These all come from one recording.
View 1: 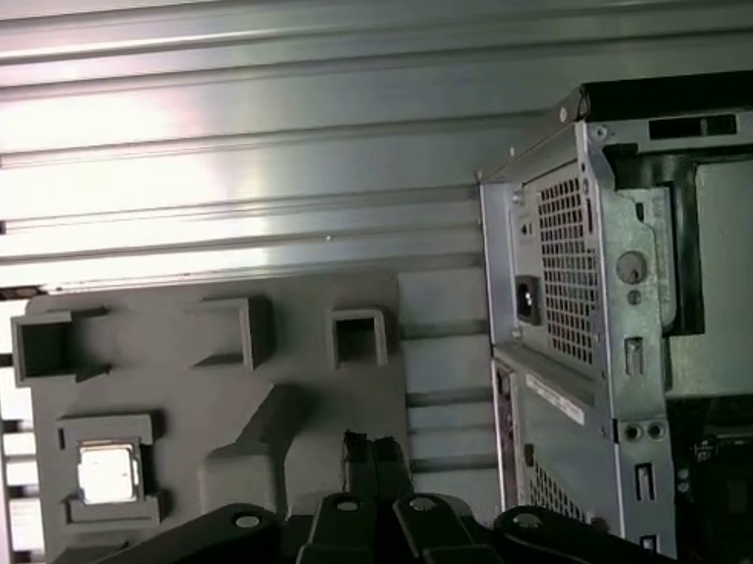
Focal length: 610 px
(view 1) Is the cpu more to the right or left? Left.
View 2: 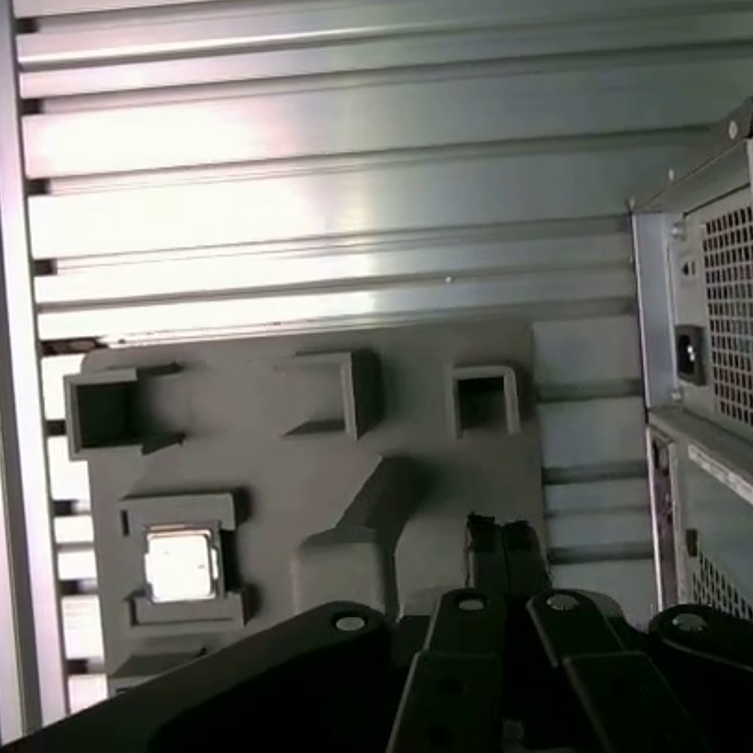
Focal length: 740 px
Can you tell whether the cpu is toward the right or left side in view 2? Left.
